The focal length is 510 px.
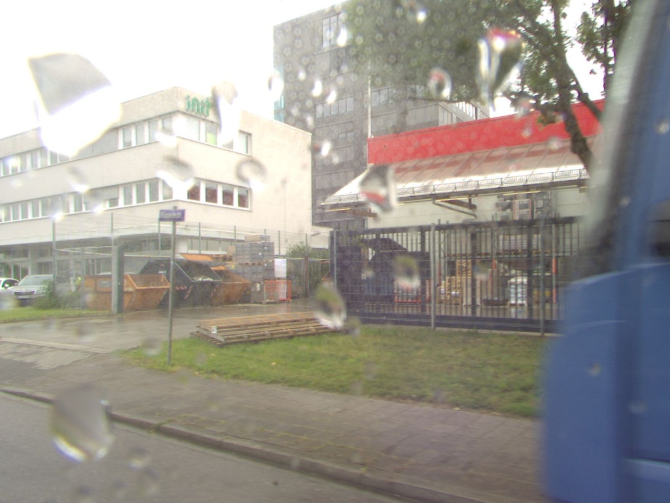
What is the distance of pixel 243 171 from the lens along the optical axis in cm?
3575

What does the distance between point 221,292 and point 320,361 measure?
1689 cm

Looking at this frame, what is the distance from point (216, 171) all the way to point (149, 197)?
177 inches

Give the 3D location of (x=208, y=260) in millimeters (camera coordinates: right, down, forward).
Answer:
(-6512, 472, 27161)

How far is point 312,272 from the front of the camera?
3601 cm

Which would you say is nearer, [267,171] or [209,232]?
[209,232]

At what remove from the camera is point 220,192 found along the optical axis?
34374mm

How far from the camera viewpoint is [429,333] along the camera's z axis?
36.6 feet

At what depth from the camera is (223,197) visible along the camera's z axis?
34.6m

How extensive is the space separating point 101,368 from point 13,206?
1640 inches

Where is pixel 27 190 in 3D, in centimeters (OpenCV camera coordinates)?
(-2395, -454, 4224)

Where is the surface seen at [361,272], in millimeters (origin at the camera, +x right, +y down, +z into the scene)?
(709, 538, 13462)

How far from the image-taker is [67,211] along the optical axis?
40.0 meters

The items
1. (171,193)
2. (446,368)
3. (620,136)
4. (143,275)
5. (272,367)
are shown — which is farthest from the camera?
(171,193)

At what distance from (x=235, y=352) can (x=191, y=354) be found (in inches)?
32.5

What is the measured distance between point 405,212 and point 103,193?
2133 centimetres

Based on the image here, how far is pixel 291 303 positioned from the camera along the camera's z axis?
84.6 ft

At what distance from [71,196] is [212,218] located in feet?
45.6

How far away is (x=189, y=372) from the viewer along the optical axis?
28.0ft

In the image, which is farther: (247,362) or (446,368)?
(247,362)

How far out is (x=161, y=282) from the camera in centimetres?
2255

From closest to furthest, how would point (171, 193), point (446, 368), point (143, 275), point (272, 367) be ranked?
point (446, 368), point (272, 367), point (143, 275), point (171, 193)

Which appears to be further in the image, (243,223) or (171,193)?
(171,193)
